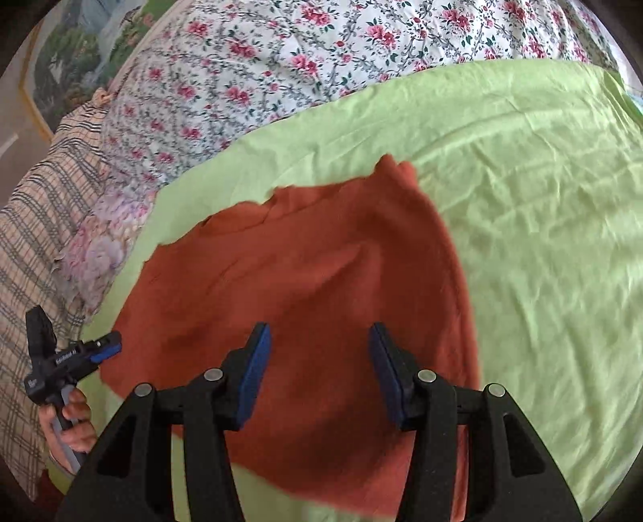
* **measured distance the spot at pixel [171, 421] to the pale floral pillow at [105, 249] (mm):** 741
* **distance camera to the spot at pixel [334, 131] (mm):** 331
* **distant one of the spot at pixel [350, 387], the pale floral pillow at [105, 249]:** pale floral pillow at [105, 249]
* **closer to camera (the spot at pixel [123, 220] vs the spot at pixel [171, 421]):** spot at pixel [171, 421]
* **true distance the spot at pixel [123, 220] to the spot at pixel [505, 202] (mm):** 835
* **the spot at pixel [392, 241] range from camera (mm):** 180
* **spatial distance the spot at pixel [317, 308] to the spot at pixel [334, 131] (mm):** 279
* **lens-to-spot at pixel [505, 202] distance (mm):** 152
